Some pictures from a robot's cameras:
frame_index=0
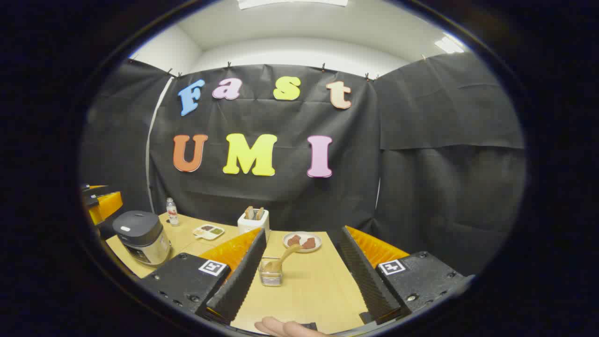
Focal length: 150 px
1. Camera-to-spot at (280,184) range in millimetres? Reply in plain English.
Around 943 mm.
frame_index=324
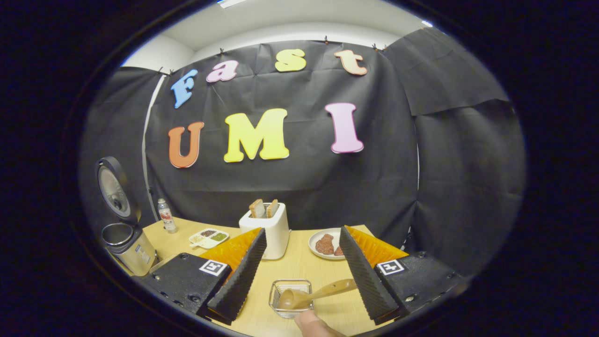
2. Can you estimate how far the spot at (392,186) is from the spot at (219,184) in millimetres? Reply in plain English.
Just about 937 mm.
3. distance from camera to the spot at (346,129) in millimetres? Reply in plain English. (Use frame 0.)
It's roughly 973 mm from the lens.
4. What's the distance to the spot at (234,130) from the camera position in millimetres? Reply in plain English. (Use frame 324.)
Around 737 mm.
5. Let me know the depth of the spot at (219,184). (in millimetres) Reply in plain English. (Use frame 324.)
717 mm from the camera.
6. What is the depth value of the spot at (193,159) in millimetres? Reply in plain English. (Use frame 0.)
About 858 mm from the camera.
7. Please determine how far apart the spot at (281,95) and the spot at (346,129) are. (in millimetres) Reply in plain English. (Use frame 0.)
Around 555 mm, point to point.
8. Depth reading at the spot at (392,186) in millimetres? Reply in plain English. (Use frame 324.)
709 mm from the camera.
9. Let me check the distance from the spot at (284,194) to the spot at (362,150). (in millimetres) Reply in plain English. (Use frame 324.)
Close to 468 mm.
